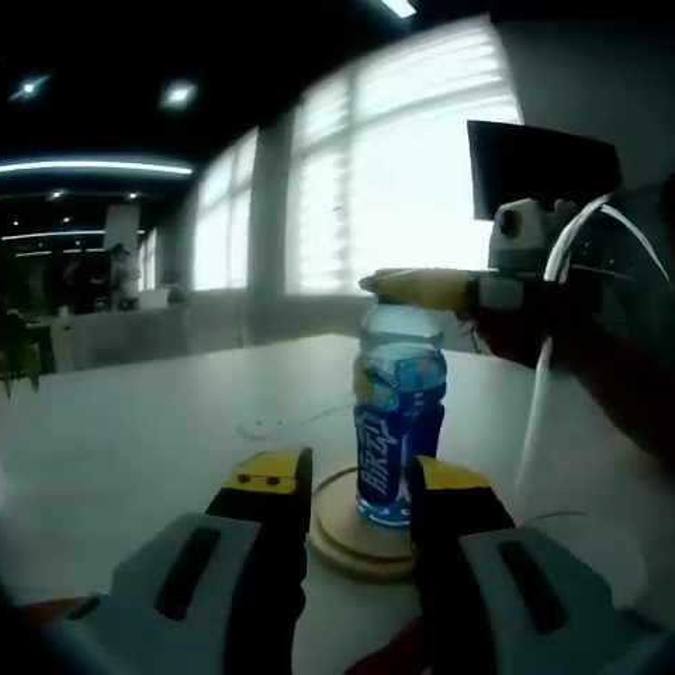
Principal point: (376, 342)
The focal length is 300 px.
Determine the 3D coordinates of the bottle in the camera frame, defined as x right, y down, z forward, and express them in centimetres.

(1.7, 2.5, 19.2)

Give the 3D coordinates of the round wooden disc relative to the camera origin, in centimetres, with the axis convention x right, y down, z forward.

(-0.2, 17.7, 18.5)

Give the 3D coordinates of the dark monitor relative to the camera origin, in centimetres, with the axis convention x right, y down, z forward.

(49.3, -56.5, 82.1)

